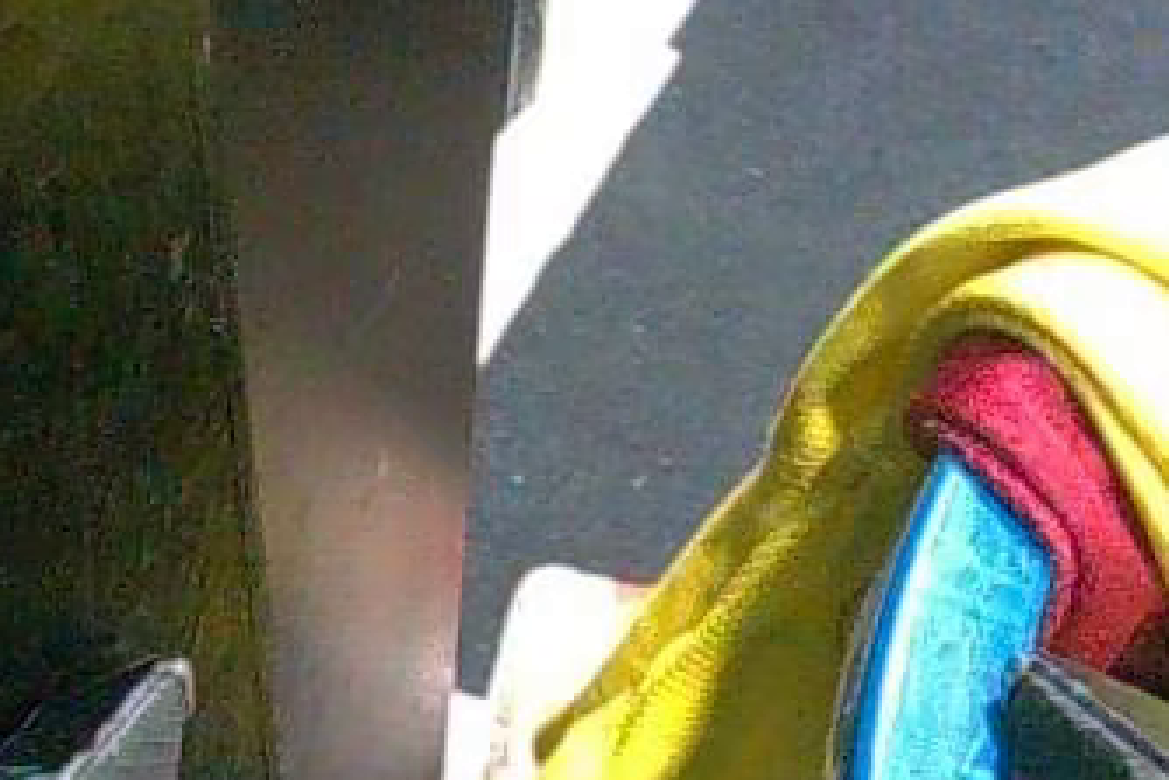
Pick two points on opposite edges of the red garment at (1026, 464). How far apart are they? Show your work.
Real size ~ 3.1 cm
Edges: (953, 350), (1140, 642)
Size in pixels = sqrt((1140 - 953)**2 + (642 - 350)**2) = 347 px
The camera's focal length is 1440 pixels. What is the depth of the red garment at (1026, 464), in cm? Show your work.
Depth = focal length * real size / size in pixels = 1440 * 3.1 / 347 = 12.9 cm
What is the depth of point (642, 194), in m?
0.973
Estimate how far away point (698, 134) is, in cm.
101.6
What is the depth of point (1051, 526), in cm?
11.5
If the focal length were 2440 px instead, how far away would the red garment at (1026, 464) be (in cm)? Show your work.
Depth = focal length * real size / size in pixels = 2440 * 3.1 / 347 = 21.8 cm
